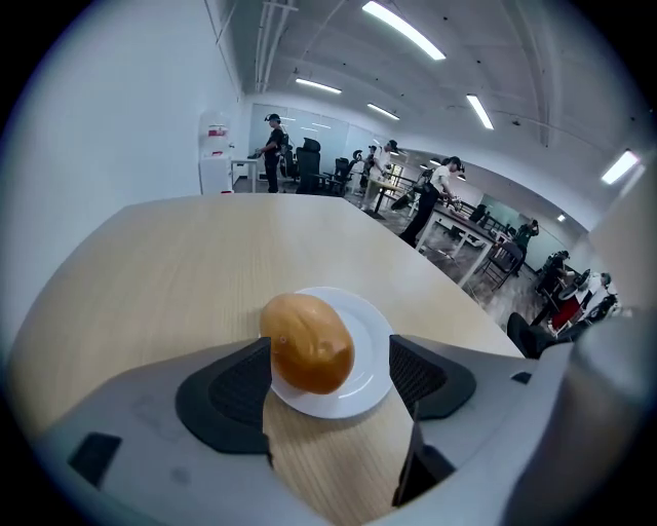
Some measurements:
1. Which sits in front relative to the camera, the spot at pixel (x=378, y=204) or the small white plate? Answer 'can't see it' if you can't see it.
The small white plate.
